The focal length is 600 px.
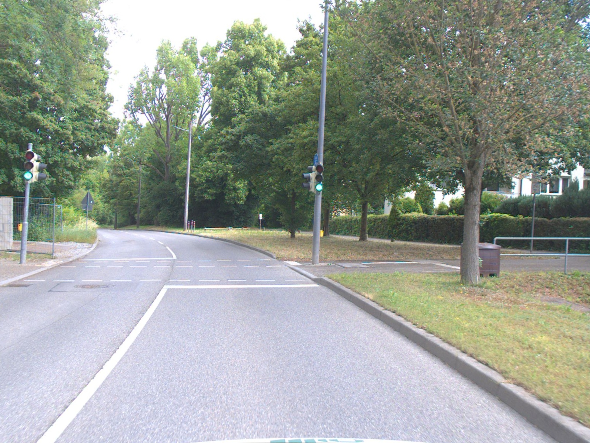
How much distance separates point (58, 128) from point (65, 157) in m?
1.43

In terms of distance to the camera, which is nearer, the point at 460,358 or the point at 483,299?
the point at 460,358

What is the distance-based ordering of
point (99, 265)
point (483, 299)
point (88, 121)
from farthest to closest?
point (88, 121) → point (99, 265) → point (483, 299)

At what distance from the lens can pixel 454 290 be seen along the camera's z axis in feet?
37.4

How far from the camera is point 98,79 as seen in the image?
70.4 feet

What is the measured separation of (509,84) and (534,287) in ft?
17.1

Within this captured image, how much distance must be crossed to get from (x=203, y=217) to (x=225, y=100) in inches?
561

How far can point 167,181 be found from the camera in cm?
7188

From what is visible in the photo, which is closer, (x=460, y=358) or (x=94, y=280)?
(x=460, y=358)

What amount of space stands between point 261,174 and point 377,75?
18.5 m

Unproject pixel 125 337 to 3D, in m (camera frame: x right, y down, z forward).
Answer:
(-2.18, 1.42, 7.62)

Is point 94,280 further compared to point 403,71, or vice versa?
point 94,280

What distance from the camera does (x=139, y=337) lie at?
7.64m

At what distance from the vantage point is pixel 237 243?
3114 centimetres

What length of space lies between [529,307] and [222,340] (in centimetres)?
513

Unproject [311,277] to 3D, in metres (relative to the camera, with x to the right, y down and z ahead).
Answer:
(0.43, 1.39, 15.66)

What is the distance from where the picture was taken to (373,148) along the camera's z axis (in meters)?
23.4

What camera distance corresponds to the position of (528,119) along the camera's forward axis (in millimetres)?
10779

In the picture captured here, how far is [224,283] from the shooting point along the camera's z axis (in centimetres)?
1407

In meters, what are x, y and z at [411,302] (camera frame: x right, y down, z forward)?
(1.88, 1.24, 9.65)

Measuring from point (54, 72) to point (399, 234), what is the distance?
2493 cm

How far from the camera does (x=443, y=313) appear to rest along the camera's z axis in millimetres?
8511

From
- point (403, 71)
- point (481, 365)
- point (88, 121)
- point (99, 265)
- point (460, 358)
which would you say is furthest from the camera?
point (88, 121)
